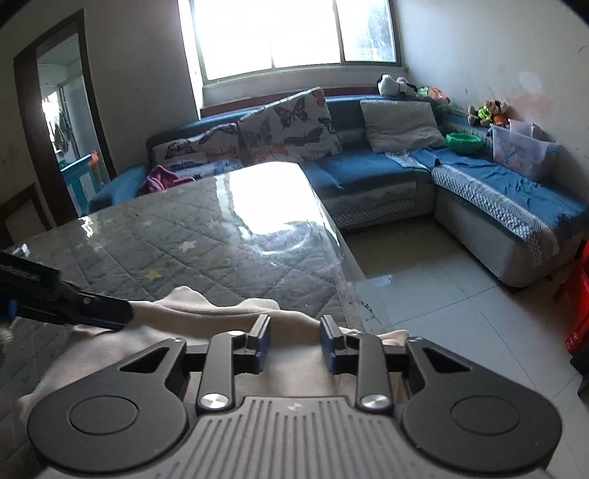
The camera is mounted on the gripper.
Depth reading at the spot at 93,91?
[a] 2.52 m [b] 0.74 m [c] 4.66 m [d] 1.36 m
[d] 1.36 m

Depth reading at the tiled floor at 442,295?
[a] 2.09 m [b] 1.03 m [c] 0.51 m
[b] 1.03 m

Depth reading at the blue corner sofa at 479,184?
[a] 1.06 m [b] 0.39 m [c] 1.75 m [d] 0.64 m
[a] 1.06 m

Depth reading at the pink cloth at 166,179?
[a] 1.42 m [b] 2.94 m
[a] 1.42 m

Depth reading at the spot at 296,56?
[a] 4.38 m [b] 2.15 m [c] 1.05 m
[b] 2.15 m

